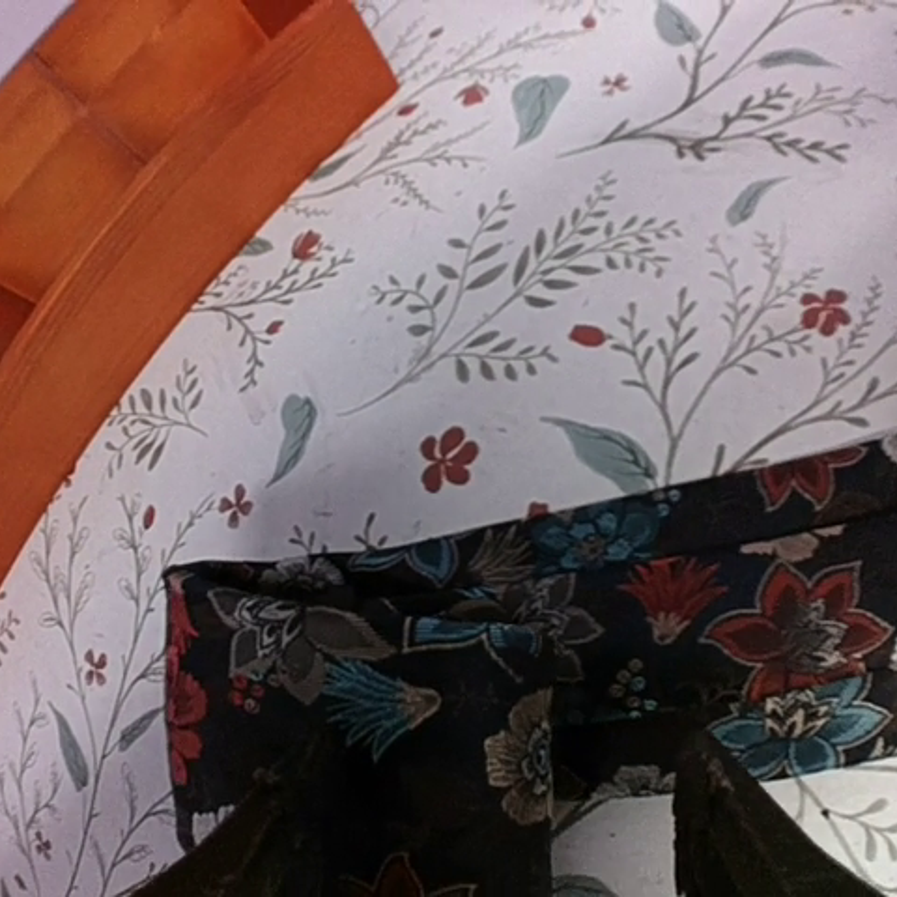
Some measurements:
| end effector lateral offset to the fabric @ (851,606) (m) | right: 0.071 |
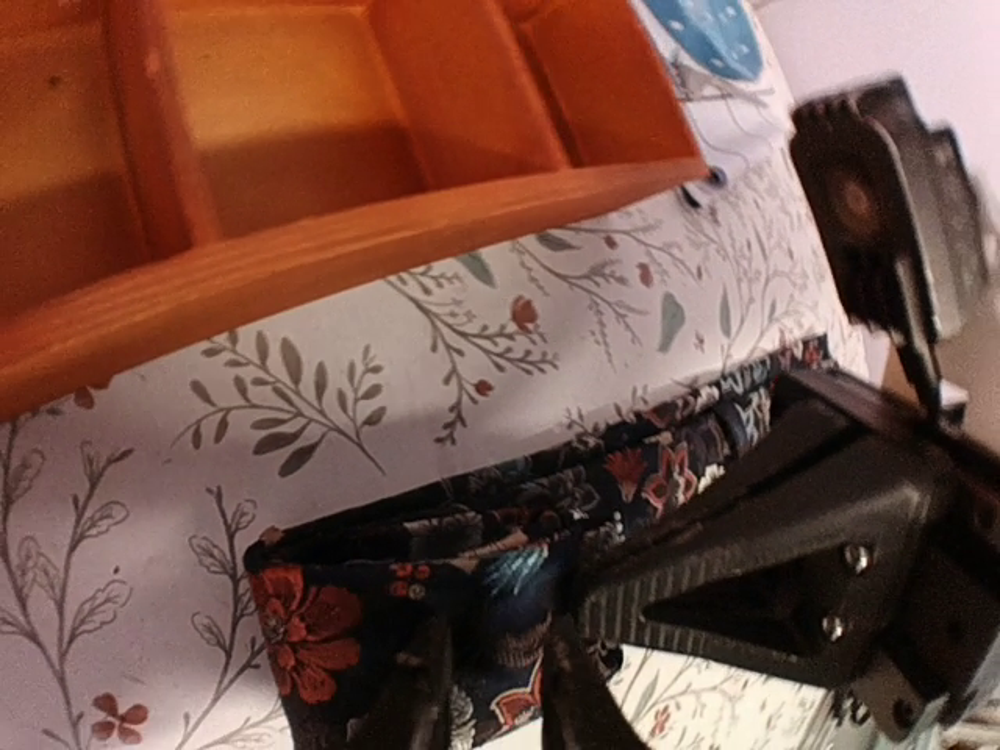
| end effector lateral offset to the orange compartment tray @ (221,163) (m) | left: 0.067 |
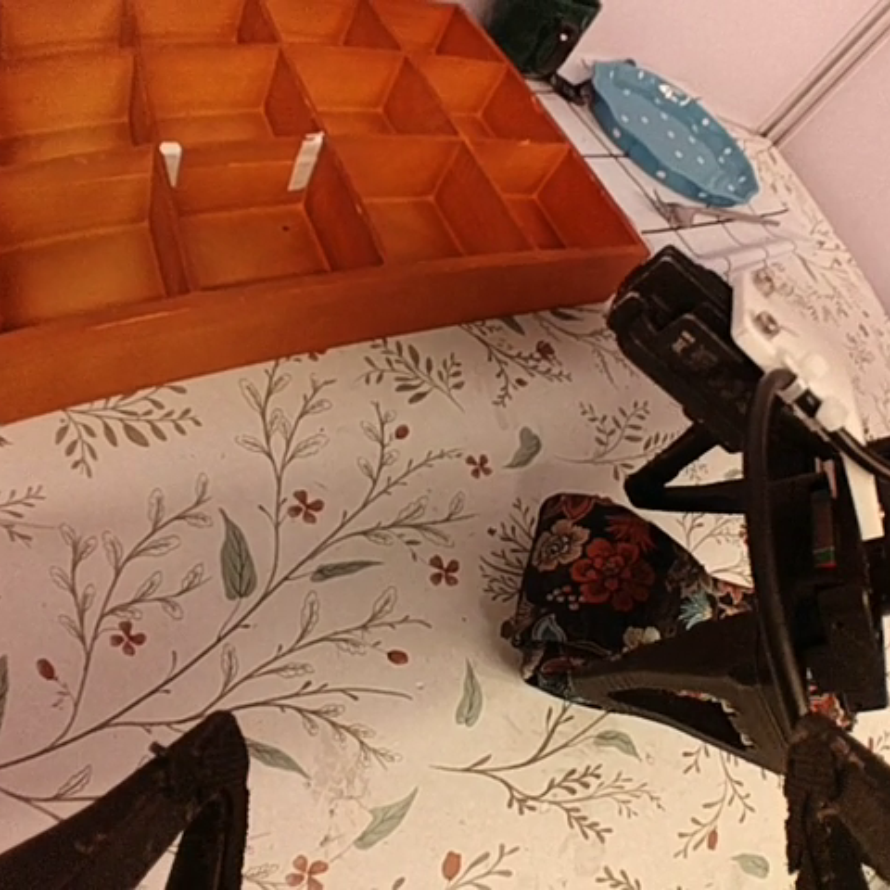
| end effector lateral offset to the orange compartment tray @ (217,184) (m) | left: 0.142 |
